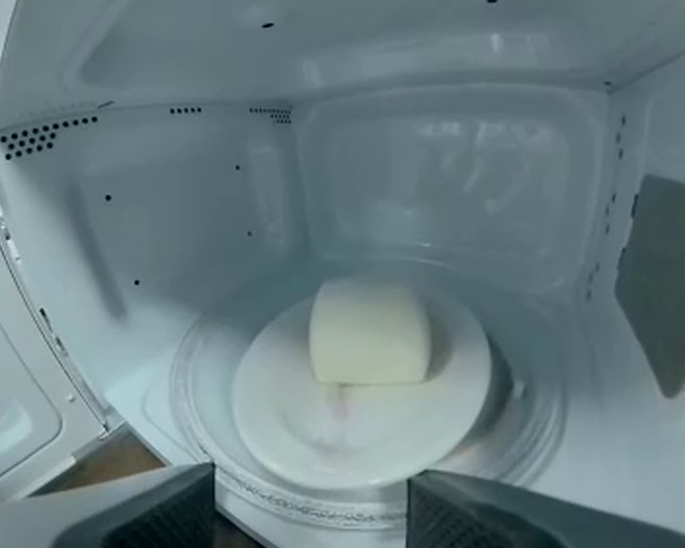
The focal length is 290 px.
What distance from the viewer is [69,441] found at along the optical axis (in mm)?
131

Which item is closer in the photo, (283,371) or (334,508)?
(334,508)

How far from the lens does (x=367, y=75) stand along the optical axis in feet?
0.736

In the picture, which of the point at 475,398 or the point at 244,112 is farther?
the point at 244,112

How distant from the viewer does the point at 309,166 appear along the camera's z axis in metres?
0.318

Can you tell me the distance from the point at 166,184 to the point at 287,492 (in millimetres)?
222

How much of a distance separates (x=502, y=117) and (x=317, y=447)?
0.884ft

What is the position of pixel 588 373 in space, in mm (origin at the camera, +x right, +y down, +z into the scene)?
(157, 55, 151)

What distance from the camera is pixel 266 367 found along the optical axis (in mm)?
157

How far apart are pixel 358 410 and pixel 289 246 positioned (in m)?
0.233

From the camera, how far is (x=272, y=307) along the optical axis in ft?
0.816

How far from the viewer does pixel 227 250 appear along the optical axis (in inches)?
10.41

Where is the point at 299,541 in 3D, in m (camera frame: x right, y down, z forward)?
(-0.015, 0.101, 0.083)

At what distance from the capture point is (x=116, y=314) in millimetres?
171

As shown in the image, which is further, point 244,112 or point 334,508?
point 244,112

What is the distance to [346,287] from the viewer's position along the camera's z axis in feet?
0.520

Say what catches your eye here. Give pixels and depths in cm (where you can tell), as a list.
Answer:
- pale bun [371,330]: 13.7 cm
- dish [282,412]: 13.4 cm
- glass turntable [537,431]

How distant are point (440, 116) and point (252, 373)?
0.825 ft
